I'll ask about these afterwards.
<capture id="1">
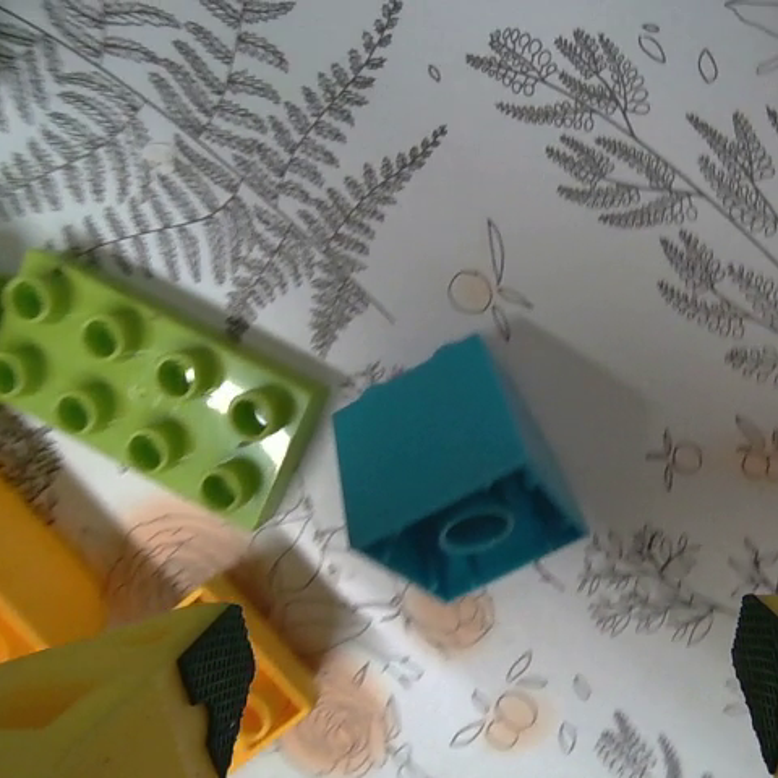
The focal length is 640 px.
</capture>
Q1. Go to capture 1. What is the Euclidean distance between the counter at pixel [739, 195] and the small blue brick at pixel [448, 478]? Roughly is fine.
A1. 7 cm

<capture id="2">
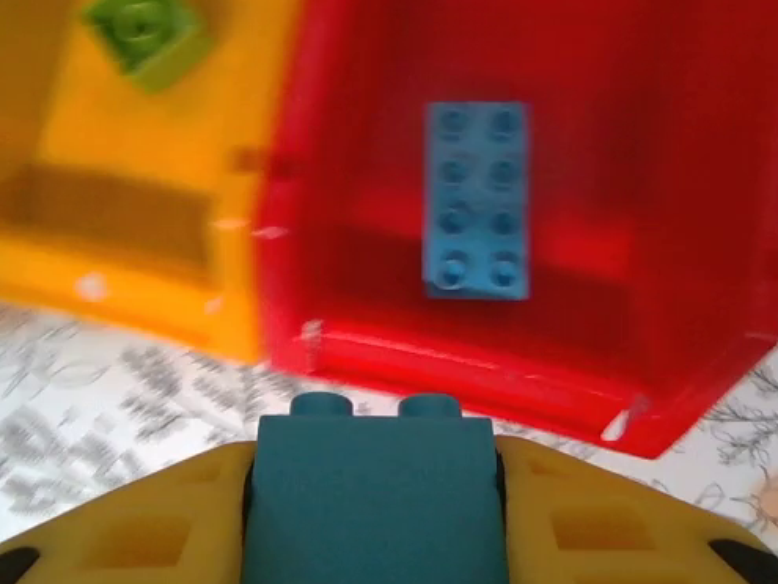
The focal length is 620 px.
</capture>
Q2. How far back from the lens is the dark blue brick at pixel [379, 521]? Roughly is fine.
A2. 7 cm

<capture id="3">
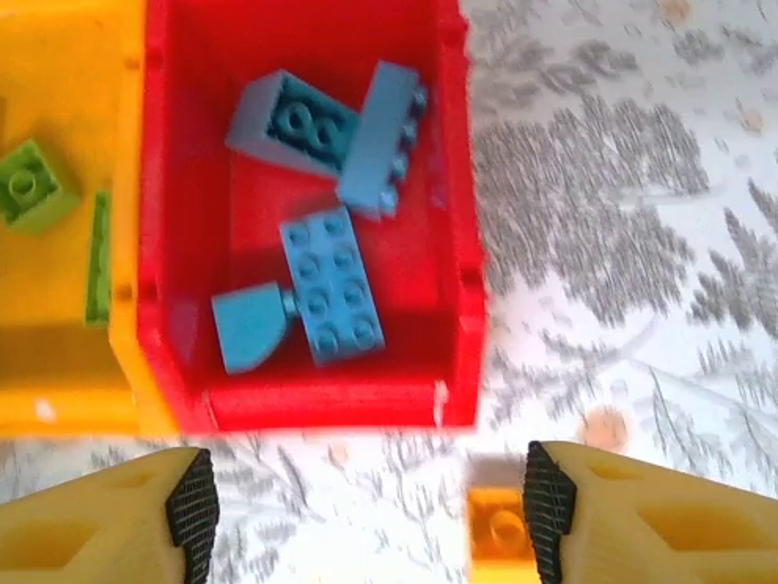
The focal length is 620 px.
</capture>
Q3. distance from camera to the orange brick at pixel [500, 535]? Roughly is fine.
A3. 24 cm

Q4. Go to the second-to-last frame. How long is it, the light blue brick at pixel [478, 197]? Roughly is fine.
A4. 6 cm

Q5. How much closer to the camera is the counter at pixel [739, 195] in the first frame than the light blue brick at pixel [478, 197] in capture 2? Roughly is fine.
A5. 8 cm

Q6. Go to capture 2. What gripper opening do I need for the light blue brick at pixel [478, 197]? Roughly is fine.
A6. 3 cm

